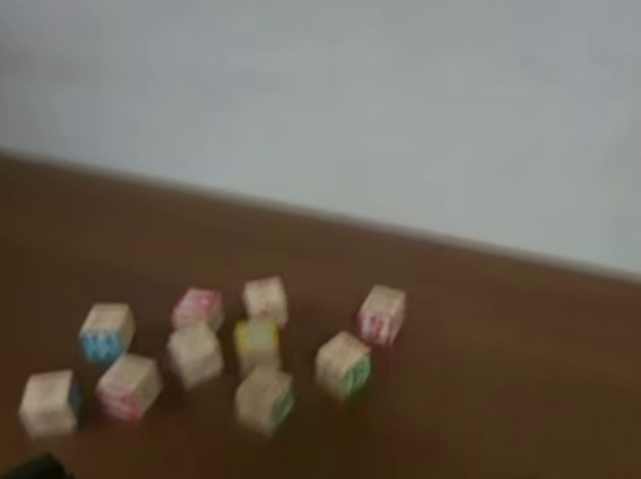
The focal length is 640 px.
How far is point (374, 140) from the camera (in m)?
0.633
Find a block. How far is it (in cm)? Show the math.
Position in the image: (109, 328)
Edge pixels: (81, 334), (132, 334)
Apparent size = 132 - 81 = 51 px
Physical size ≈ 3.9 cm
Depth = focal length × physical size / apparent size = 640 × 3.9 / 51 = 48.9 cm
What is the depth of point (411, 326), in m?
0.562
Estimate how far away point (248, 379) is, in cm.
46.9
